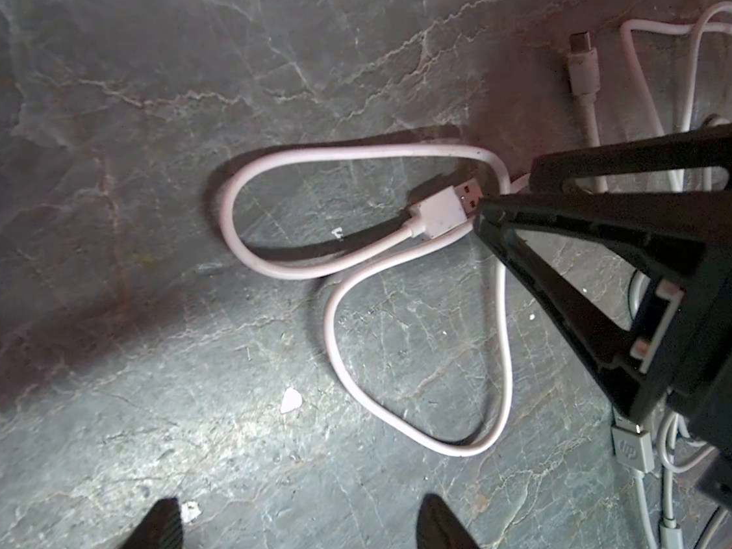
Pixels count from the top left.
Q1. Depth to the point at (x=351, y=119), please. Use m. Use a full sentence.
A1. From the lens, the point at (x=351, y=119) is about 0.157 m away.

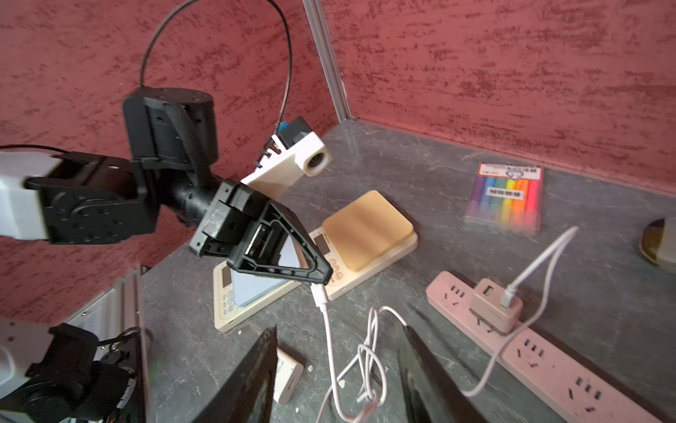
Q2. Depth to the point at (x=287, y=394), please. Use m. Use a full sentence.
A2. From the lens, the point at (x=287, y=394) is about 0.304 m away.

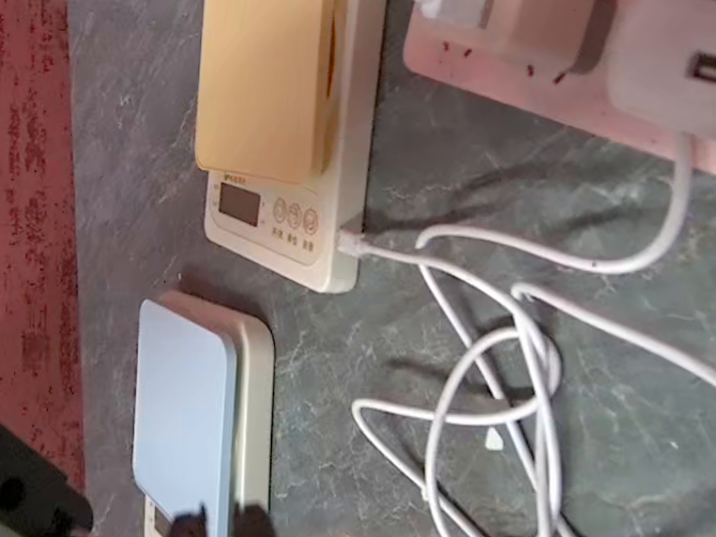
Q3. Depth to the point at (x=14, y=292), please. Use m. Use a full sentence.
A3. From the lens, the point at (x=14, y=292) is about 0.725 m away.

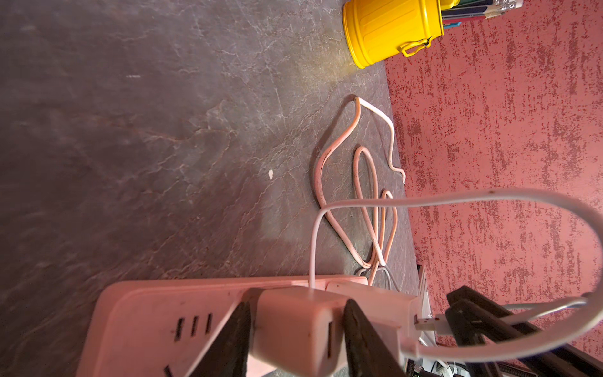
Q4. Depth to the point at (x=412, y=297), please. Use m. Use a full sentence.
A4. From the lens, the point at (x=412, y=297) is about 0.154 m away.

